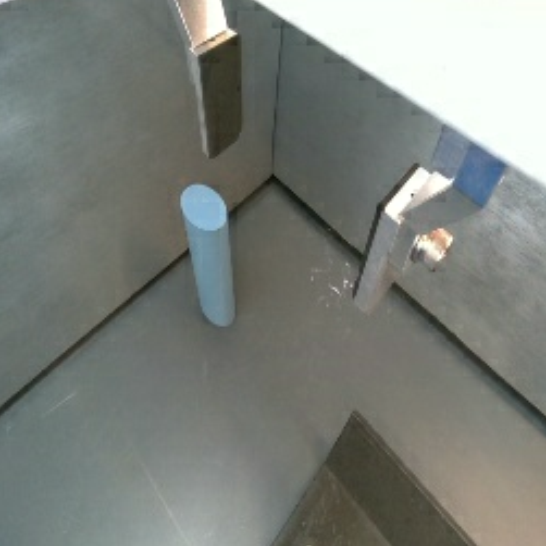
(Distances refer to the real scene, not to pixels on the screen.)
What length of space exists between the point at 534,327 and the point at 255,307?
9.37 inches

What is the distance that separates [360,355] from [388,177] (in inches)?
5.40

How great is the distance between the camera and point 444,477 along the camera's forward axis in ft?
0.871

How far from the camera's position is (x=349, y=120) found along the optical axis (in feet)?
1.192

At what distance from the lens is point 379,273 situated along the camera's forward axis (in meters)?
0.115

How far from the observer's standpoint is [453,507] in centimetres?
25.5

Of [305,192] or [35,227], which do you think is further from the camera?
[305,192]

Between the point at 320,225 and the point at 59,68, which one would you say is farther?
the point at 320,225

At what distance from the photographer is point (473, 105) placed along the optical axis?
0.224ft

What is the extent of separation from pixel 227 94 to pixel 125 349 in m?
0.237

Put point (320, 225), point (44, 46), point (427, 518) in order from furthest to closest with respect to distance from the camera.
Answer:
1. point (320, 225)
2. point (44, 46)
3. point (427, 518)

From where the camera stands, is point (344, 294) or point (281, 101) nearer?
point (344, 294)

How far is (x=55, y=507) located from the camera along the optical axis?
0.247 m

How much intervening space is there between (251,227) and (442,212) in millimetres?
298

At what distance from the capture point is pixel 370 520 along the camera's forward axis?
24.3 centimetres

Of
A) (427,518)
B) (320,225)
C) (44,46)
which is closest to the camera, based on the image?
(427,518)

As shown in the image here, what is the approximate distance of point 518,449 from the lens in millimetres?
277

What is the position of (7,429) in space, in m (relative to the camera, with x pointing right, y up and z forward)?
(-0.218, -0.097, 0.272)

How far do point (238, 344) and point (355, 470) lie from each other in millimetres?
128

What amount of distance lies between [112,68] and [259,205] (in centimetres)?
18.1

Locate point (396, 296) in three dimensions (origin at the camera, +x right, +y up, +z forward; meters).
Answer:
(0.124, -0.018, 0.343)

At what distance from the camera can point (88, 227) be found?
0.304m

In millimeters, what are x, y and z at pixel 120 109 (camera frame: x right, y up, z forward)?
(-143, 115, 316)
